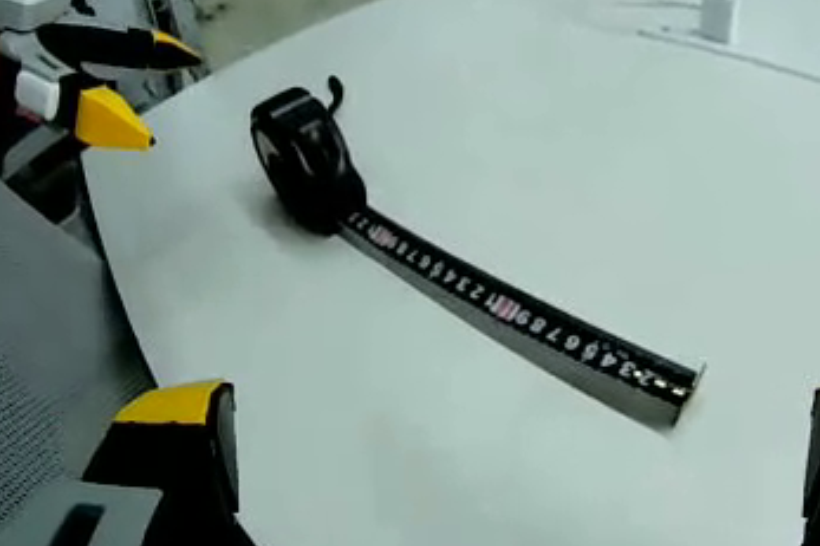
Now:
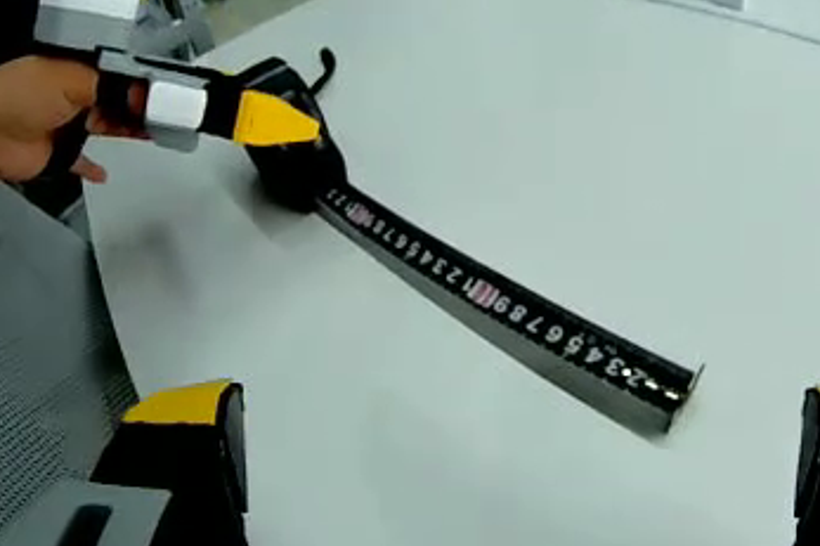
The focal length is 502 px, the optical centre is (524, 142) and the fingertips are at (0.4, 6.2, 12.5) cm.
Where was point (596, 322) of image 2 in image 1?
[609, 331]
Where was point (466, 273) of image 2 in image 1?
[488, 289]
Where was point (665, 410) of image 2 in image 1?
[674, 404]
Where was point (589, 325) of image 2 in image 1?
[603, 333]
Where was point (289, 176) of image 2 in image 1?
[312, 200]
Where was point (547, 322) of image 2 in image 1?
[564, 332]
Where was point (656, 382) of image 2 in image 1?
[665, 380]
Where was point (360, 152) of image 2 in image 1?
[376, 177]
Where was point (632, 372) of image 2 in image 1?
[642, 373]
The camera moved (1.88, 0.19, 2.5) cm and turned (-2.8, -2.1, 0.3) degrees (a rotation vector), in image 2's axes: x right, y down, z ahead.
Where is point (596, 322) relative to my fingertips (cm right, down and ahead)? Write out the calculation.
Match in image 1: (609, 331)
Lens distortion: too large to triangulate
Depth ≈ 21.8 cm
Right of the camera ≈ 3.3 cm
Down from the camera ≈ 8.3 cm
Offset = (right, down, depth) − fingertips = (3.3, 8.3, 21.8) − (0.4, 6.2, 12.5) = (2.9, 2.1, 9.3) cm
Between the fingers? no
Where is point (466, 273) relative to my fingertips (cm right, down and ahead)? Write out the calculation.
Match in image 1: (488, 289)
Lens distortion: small
With the camera's turn undone = (488, 289) rotated by (2.8, 2.1, -0.3) degrees = (507, 263)
Parallax in x = 507 − 466 = 41 px
Pixels from centre = 507 − 524 = -17 px
Depth = (focal length × move right − pixels from centre × move ahead) ÷ parallax = (502 × 1.88 − (-17) × 2.5) ÷ 41 = (943.76 − (-42.5)) ÷ 41 = 986.26 ÷ 41 = 24.1 cm
Right of the camera = (x − centre x) × depth ÷ focal length = (466 − 524) × 24.1 ÷ 502 = -2.8 cm
Down from the camera = (y − centre y) × depth ÷ focal length = (273 − 142) × 24.1 ÷ 502 = 6.3 cm
Offset = (right, down, depth) − fingertips = (-2.8, 6.3, 24.1) − (0.4, 6.2, 12.5) = (-3.2, 0.1, 11.6) cm
Between the fingers? no
